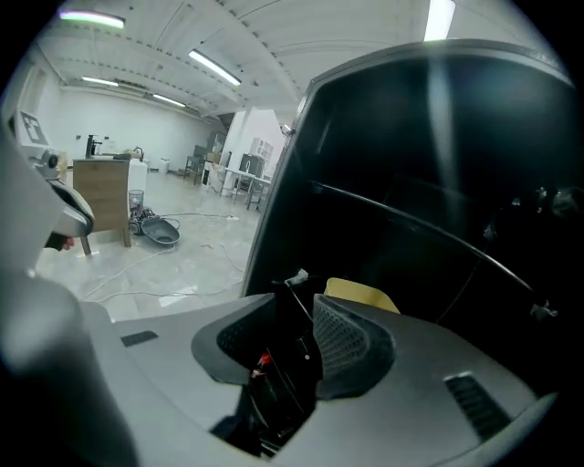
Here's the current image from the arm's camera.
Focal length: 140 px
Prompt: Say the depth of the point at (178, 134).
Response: ~3.58 meters

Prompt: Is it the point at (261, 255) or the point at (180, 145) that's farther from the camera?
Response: the point at (180, 145)

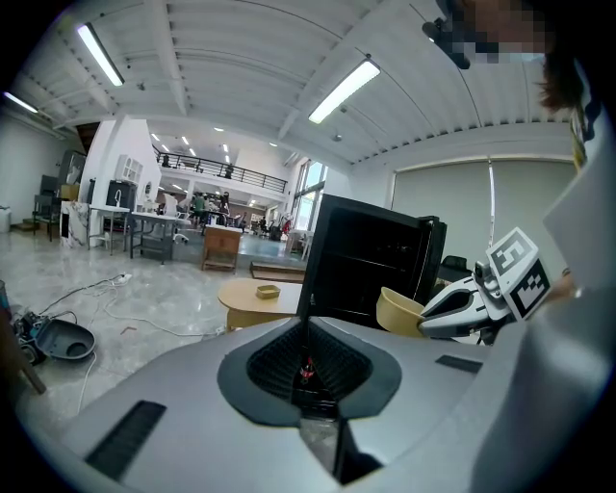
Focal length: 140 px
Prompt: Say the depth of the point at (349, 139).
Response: ~2.35 meters

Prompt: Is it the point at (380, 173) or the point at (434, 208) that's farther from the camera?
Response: the point at (380, 173)

